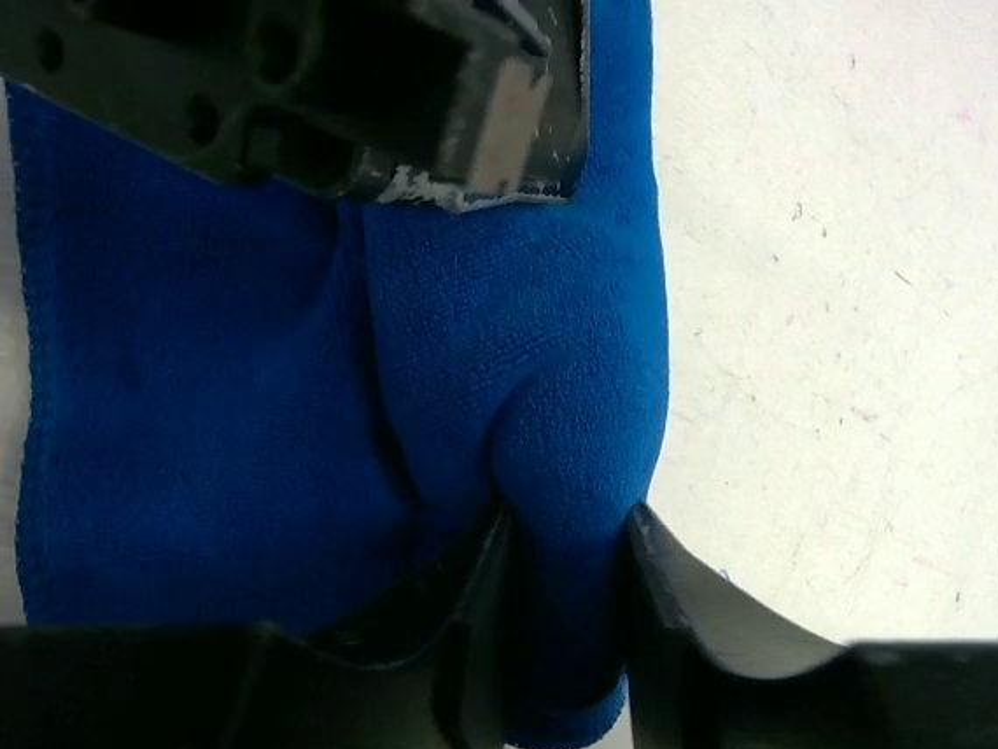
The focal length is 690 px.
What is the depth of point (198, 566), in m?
0.141
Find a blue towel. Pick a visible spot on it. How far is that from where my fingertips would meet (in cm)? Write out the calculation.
Where the fingertips would meet: pixel (567, 514), depth: about 14.9 cm
Blue towel: pixel (289, 385), depth: about 14.7 cm
Ahead = object depth - fingertip depth = 14.7 - 14.9 = -0.2 cm
Right of the fingertips: about -5.9 cm
Down from the fingertips: about -2.8 cm
Total distance = sqrt(ahead^2 + right^2 + down^2) = sqrt((-0.2)^2 + (-5.9)^2 + (-2.8)^2) = 6.5 cm
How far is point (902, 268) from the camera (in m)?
0.272
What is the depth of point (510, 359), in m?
0.128
